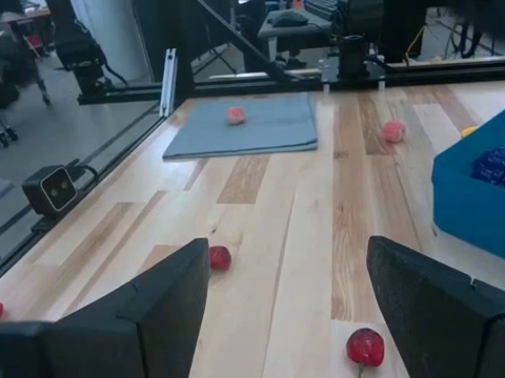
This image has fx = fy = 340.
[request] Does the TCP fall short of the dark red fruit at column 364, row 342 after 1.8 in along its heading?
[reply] yes
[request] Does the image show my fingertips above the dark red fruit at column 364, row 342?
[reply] yes
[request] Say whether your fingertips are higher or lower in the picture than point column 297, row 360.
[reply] higher
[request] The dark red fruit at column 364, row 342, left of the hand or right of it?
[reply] right
